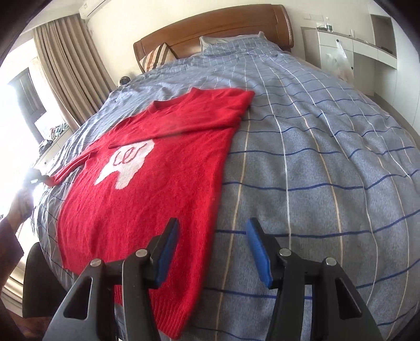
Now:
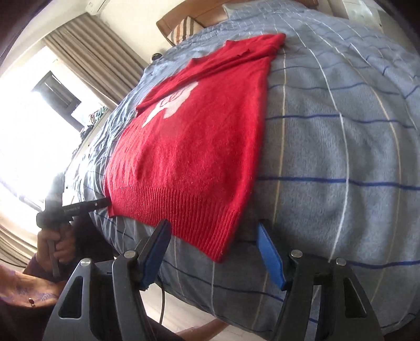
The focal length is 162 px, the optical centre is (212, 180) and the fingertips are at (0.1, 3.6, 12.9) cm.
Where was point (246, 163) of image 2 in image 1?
[193, 278]
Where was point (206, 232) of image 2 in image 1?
[161, 317]
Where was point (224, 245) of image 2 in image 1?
[177, 330]
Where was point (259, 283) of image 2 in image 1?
out of view
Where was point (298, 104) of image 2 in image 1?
[250, 216]
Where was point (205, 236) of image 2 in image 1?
[161, 320]
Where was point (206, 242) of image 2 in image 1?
[162, 325]
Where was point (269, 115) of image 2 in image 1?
[219, 227]
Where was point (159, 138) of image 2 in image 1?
[111, 216]
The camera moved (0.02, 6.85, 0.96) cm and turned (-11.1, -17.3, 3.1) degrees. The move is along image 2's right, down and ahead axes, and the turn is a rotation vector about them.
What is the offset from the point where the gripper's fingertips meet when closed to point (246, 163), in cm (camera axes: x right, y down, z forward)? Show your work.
In image 1: (193, 278)
Lens distortion: too large to triangulate
Estimated depth ≈ 11.6 cm
Right of the camera = (x - centre x) · depth / focal length = (246 - 212) · 11.6 / 162 = 2.4 cm
Down from the camera = (y - centre y) · depth / focal length = (163 - 180) · 11.6 / 162 = -1.2 cm
Offset = (right, down, depth) - fingertips = (2.4, -1.2, 11.6) - (0.1, 3.6, 12.9) = (2.3, -4.8, -1.3) cm
Between the fingers? no
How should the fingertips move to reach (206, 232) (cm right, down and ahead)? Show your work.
In image 1: (161, 317)
Lens distortion: too large to triangulate
Estimated depth ≈ 13.2 cm
Right of the camera ≈ -0.4 cm
Down from the camera ≈ 4.4 cm
Offset = (right, down, depth) - fingertips = (-0.4, 4.4, 13.2) - (0.1, 3.6, 12.9) = (-0.5, 0.8, 0.3) cm
Between the fingers? yes
